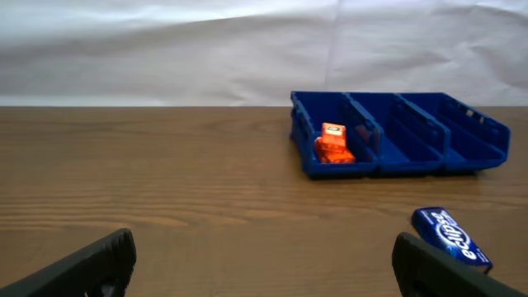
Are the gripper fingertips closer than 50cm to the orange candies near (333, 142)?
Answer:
Yes.
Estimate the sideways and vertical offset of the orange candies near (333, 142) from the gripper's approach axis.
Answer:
Right by 4in and down by 4in.
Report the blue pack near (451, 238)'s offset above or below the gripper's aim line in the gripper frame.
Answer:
Down by 5in.
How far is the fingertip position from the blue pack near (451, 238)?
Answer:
11in.
